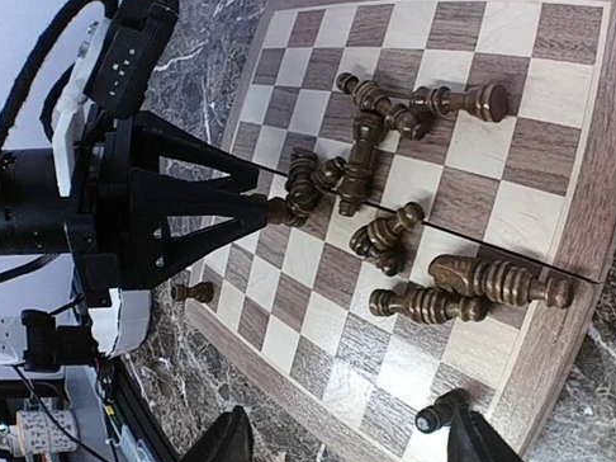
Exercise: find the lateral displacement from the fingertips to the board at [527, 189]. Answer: Compared with the fingertips, the board at [527, 189] sits off to the side by 0.077 m right.
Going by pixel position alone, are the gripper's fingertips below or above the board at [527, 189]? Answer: In the photo, the gripper's fingertips are below the board at [527, 189].
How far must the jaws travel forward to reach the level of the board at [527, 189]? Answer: Looking down the gripper's axis, the fingertips are behind the board at [527, 189] by 0.101 m.
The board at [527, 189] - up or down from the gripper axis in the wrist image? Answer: As shown by the wrist cam, the gripper reaches the board at [527, 189] in aim by moving up.
